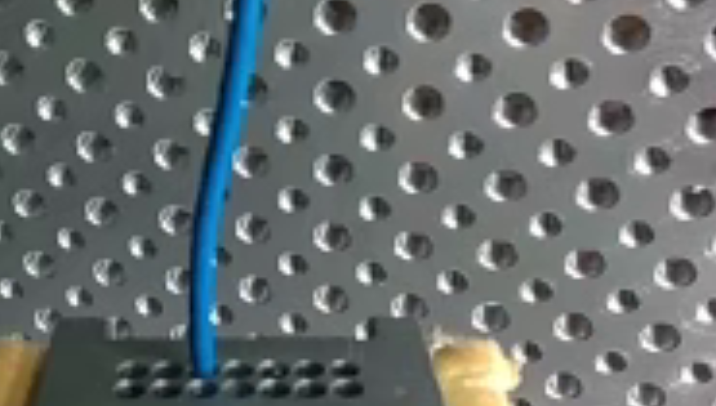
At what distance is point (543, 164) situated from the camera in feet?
0.888

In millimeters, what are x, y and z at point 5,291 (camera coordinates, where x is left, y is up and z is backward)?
(99, -25, -318)

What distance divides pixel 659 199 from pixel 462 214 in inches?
1.76

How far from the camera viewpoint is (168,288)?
308 mm

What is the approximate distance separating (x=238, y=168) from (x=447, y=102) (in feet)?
0.184

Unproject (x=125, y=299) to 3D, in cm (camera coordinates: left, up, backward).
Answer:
(6.3, -2.6, -31.2)

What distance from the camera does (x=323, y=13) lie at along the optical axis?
25.8cm

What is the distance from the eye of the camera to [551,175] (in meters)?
0.272

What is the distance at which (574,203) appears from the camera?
0.275 meters

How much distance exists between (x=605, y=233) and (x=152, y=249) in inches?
4.49

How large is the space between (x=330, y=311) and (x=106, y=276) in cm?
6.2

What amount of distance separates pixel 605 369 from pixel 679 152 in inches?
2.62

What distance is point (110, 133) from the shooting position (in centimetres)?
28.1

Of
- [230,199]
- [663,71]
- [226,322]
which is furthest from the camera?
[226,322]

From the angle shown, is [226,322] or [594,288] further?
[226,322]

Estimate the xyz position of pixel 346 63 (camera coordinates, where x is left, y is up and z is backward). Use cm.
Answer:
(0.3, 3.1, -26.3)

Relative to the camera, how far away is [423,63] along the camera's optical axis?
26.0 centimetres

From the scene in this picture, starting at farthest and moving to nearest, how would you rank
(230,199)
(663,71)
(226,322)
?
(226,322) > (230,199) > (663,71)

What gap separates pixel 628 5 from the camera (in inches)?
9.71

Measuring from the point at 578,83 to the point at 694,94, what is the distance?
0.077 feet

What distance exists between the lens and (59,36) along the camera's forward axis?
0.879 ft

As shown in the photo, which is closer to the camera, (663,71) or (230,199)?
(663,71)

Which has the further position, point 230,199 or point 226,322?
point 226,322
